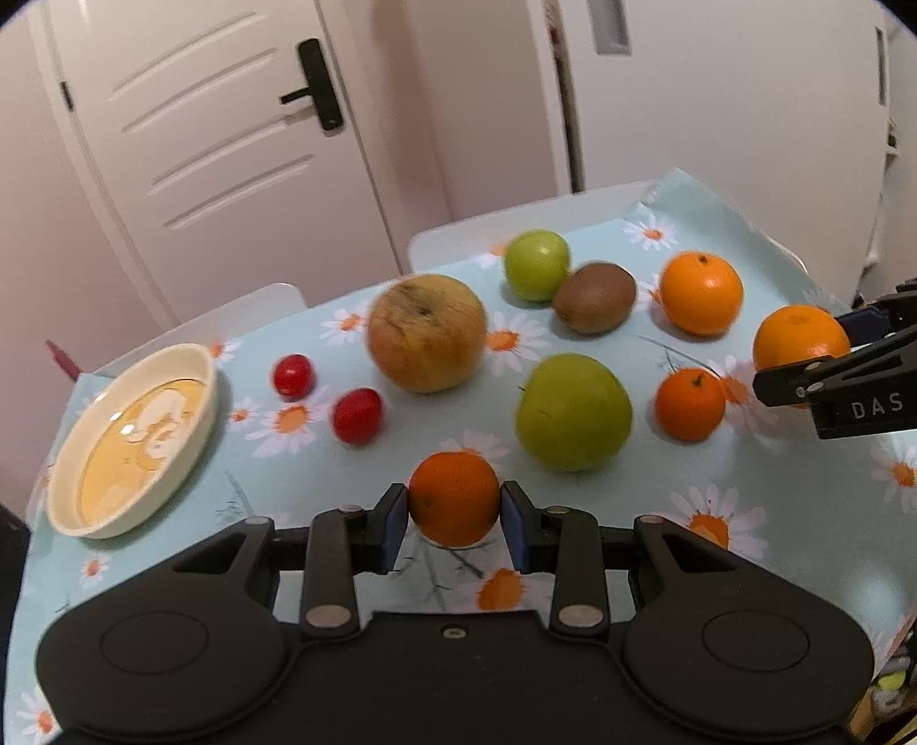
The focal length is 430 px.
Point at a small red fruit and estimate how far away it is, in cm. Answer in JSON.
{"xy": [358, 410], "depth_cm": 23.7}
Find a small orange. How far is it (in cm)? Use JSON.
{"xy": [453, 490], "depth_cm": 14.6}
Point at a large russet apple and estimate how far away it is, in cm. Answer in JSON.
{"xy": [428, 324], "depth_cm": 23.0}
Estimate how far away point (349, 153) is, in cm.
102.6
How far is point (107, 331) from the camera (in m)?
0.901
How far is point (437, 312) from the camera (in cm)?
23.5
